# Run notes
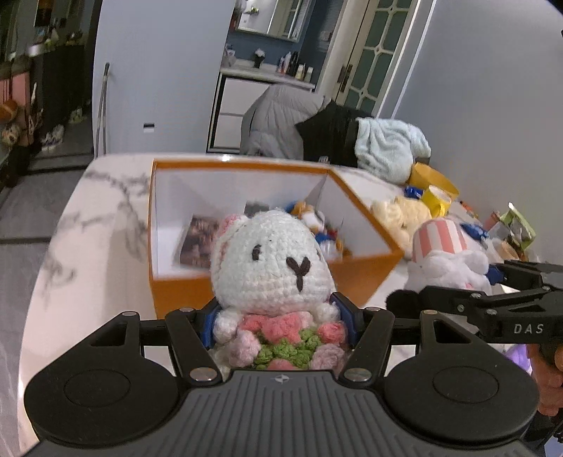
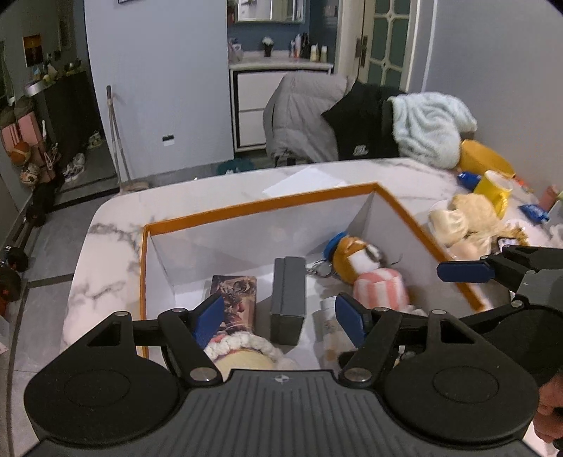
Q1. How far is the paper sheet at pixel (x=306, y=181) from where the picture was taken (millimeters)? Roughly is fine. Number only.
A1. 536

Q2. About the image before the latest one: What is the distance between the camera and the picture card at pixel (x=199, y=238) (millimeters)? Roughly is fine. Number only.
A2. 362

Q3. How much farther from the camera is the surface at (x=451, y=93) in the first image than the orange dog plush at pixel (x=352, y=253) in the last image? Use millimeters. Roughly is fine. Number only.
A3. 563

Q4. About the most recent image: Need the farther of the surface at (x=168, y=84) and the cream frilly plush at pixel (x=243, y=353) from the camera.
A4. surface at (x=168, y=84)

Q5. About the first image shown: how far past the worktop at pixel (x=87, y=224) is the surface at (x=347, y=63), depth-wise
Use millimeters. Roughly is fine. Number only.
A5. 1359

